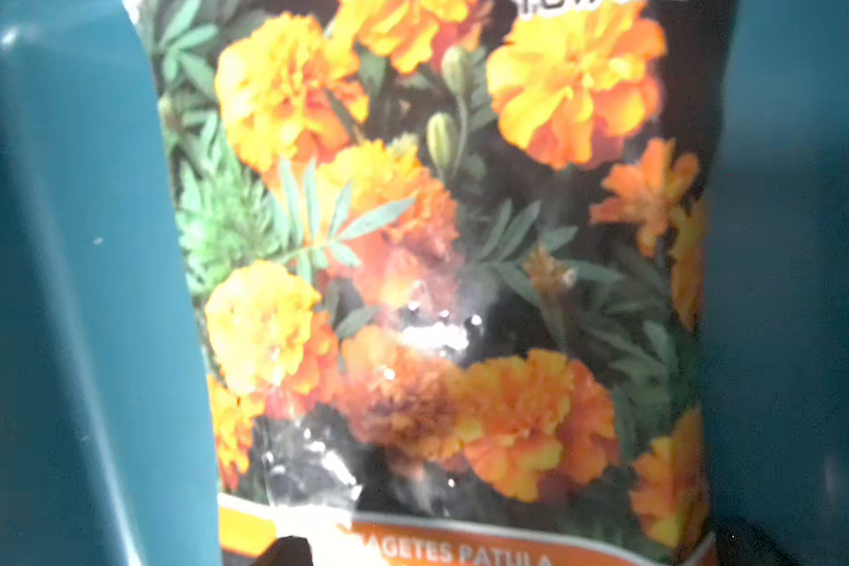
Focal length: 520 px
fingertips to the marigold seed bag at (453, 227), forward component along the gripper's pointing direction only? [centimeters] 1.5 centimeters.
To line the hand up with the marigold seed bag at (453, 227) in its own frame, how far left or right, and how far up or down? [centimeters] 0.8 centimeters to the left, then 5.3 centimeters up.
